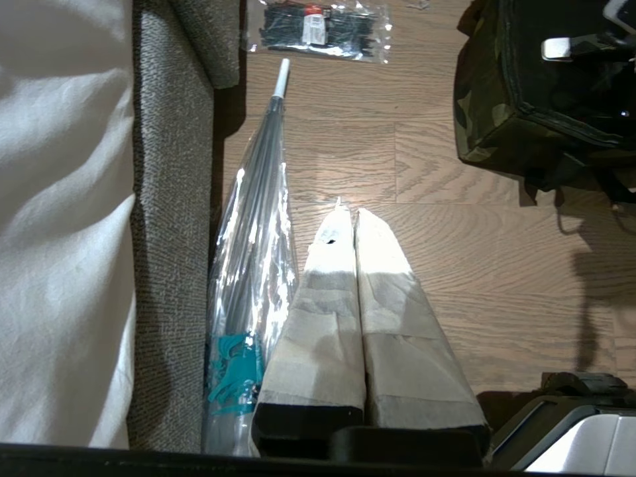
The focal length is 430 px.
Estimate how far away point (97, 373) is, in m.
0.25
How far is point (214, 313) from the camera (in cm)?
55.4
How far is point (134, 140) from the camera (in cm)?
33.3
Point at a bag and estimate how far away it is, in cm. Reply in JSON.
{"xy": [559, 120], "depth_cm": 50.4}
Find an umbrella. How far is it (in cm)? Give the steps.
Pixel: (253, 272)
Edges: (216, 252), (294, 261)
Span in the image = sqrt((294 - 216)^2 + (261 - 252)^2) = 79 px
Real span: about 10.8 cm
Distance = focal length * real span / span in the image = 430 * 10.8 / 79 = 58.8 cm
